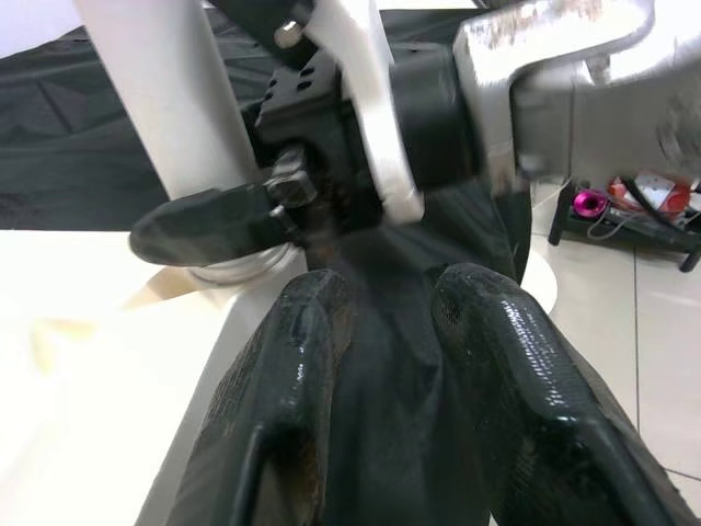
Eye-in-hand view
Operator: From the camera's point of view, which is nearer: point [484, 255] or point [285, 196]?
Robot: point [285, 196]
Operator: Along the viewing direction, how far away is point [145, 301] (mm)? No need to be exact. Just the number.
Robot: 172
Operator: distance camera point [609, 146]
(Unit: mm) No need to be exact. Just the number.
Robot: 119
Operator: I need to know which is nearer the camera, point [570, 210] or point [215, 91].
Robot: point [215, 91]
